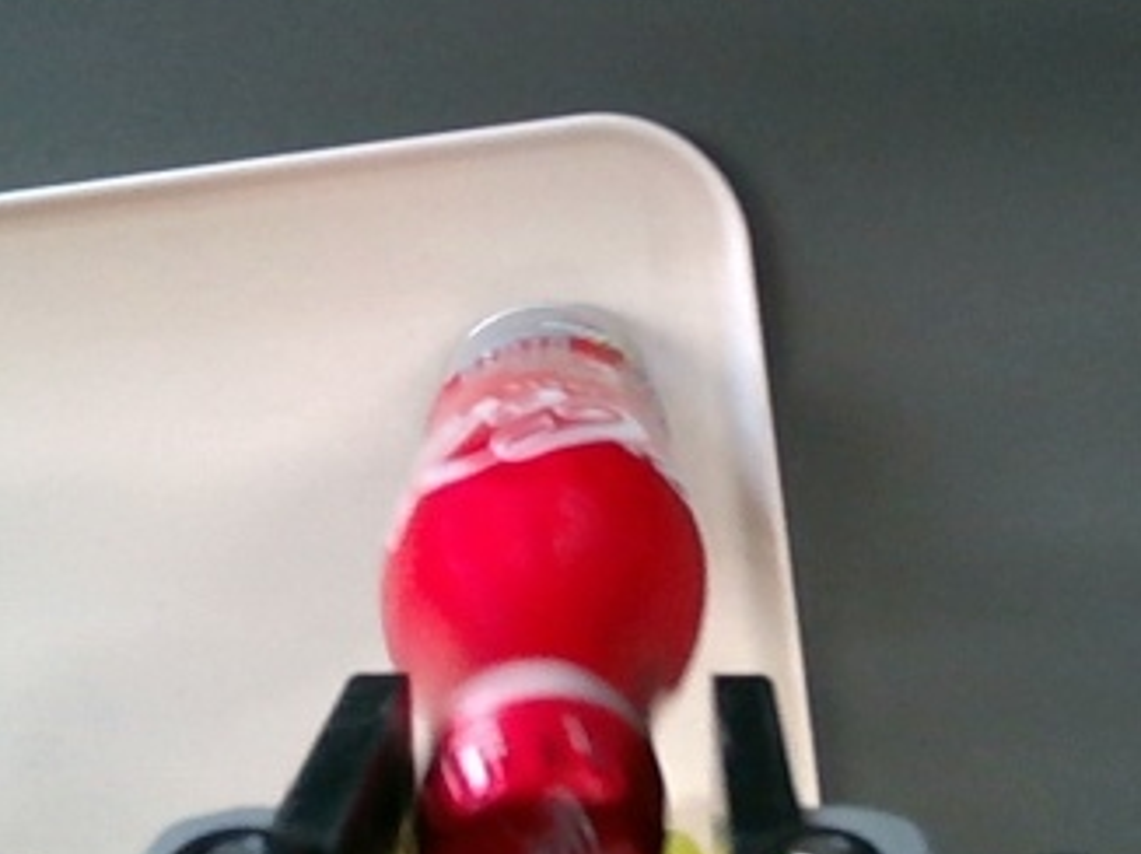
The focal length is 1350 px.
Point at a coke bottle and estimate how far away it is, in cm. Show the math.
Position in the image: (544, 572)
Opposite edges: (390, 645), (694, 645)
Size in the image = 694 - 390 = 304 px
True size ≈ 3.7 cm
Distance = focal length × true size / size in the image = 1350 × 3.7 / 304 = 16.4 cm
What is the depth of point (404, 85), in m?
0.318
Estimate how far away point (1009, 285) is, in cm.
31.9
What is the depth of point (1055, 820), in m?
0.322
